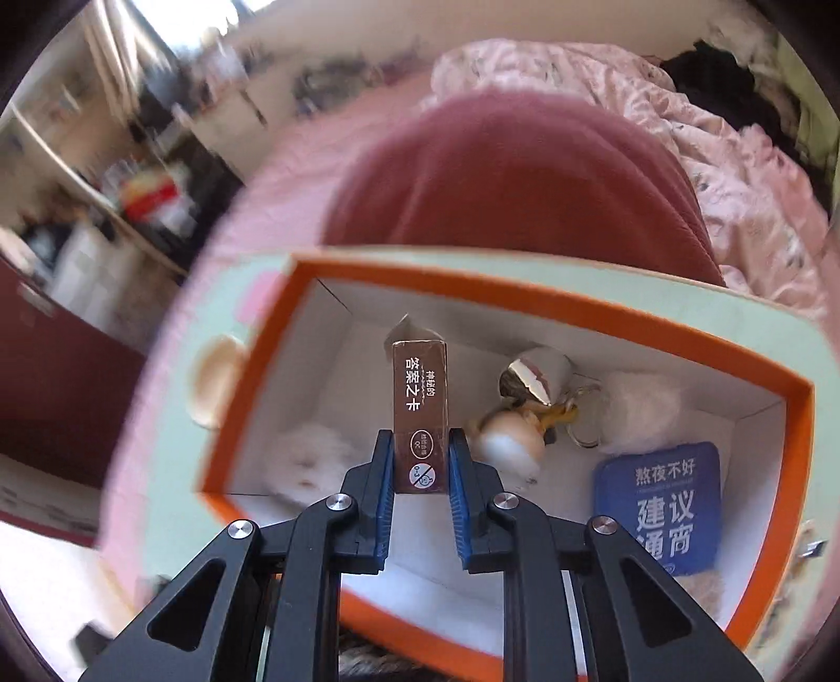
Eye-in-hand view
If the white fluffy toy and the figurine keychain swapped places, on which side of the white fluffy toy would the figurine keychain then be in the image, left or right?
(A) left (B) right
Answer:
A
To correct an aim that landed on the figurine keychain when the white fluffy toy was the target, which way in the image should it move, left or right?
(A) right (B) left
Answer:
B
